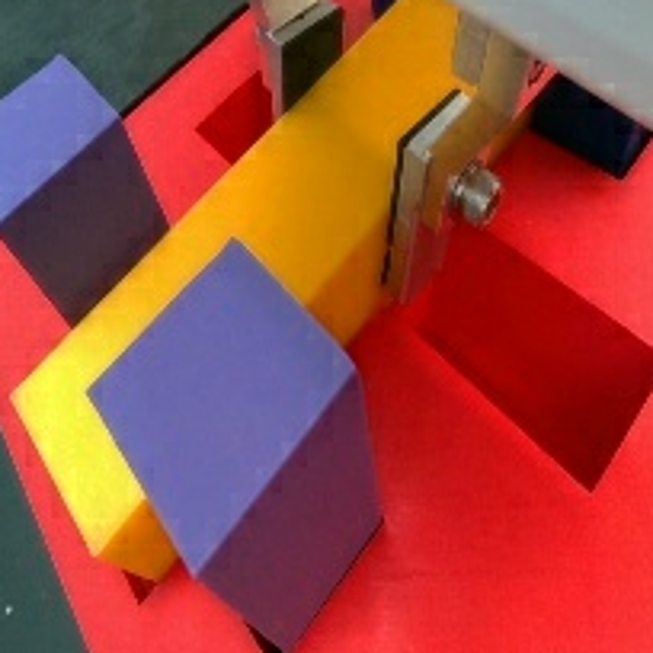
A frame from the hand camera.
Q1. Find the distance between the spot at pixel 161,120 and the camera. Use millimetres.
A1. 202

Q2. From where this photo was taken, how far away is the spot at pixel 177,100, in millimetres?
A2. 206

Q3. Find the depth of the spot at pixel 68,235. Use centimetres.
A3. 11.4

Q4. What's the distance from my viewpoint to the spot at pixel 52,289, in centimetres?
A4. 11.8

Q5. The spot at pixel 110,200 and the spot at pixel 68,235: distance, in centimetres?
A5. 1.1

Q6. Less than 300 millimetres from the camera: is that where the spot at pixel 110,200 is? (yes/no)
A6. yes

